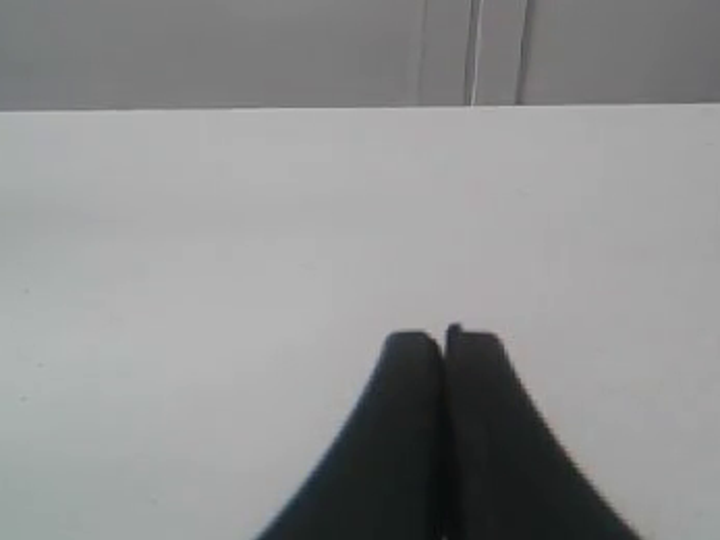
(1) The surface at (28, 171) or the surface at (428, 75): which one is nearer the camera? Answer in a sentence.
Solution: In the comparison between the surface at (28, 171) and the surface at (428, 75), the closer to the camera is the surface at (28, 171).
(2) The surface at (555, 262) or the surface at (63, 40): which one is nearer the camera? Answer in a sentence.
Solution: In the comparison between the surface at (555, 262) and the surface at (63, 40), the closer to the camera is the surface at (555, 262).
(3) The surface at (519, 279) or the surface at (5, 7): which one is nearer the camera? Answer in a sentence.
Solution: In the comparison between the surface at (519, 279) and the surface at (5, 7), the closer to the camera is the surface at (519, 279).
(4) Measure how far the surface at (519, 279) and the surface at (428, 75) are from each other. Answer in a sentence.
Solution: The actual distance between the surface at (519, 279) and the surface at (428, 75) is close to 0.619 metres.
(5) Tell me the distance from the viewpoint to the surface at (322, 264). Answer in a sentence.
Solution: The scene depth at the surface at (322, 264) is 0.556 metres.
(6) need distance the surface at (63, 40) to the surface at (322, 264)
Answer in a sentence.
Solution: The direct distance between the surface at (63, 40) and the surface at (322, 264) works out to 0.637 metres.
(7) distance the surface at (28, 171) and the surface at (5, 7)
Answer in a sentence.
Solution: The 3D distance between the surface at (28, 171) and the surface at (5, 7) comes to 0.477 metres.
